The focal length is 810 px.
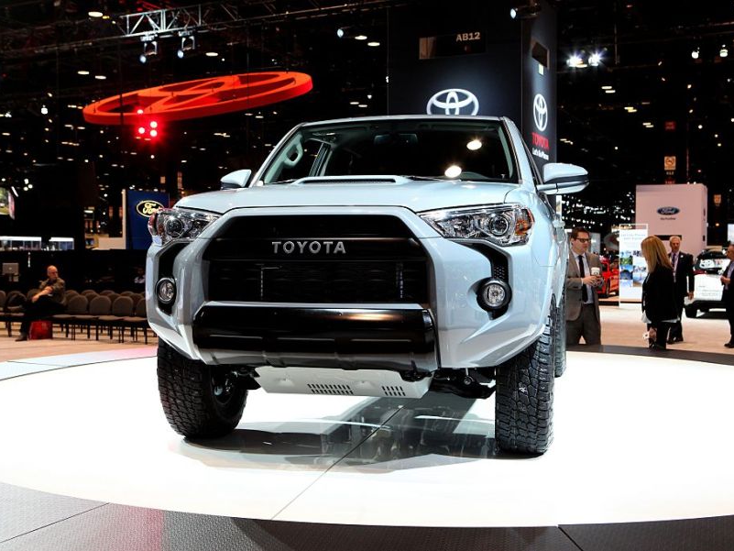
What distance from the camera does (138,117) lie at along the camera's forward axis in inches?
748

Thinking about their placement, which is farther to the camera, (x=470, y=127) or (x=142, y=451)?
(x=470, y=127)

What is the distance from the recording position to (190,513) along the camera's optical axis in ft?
9.69

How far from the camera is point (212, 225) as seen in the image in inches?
143

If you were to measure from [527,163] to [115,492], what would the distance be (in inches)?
111

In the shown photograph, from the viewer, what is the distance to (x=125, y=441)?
4347 mm

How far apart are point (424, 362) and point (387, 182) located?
3.14 feet

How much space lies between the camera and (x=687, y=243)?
81.3 ft

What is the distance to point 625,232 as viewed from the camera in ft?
69.5

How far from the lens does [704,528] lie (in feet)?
9.01

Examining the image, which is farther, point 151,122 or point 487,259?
point 151,122

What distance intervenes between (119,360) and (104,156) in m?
29.5

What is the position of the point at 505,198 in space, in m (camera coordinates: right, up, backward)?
(0.61, 0.34, -3.58)

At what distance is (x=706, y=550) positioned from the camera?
254cm

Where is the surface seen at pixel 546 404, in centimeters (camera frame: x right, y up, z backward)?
(84, -60, -377)

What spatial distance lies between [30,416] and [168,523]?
104 inches

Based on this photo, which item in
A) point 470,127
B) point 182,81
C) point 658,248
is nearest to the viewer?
point 470,127

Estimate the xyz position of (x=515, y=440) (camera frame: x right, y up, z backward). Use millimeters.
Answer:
(711, -790, -3877)

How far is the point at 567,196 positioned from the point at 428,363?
41506 millimetres

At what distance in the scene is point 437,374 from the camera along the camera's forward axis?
390 cm

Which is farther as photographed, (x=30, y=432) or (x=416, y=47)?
(x=416, y=47)

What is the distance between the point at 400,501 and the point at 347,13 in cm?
1544

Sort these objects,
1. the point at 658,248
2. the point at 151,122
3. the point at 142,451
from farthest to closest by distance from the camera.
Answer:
the point at 151,122
the point at 658,248
the point at 142,451
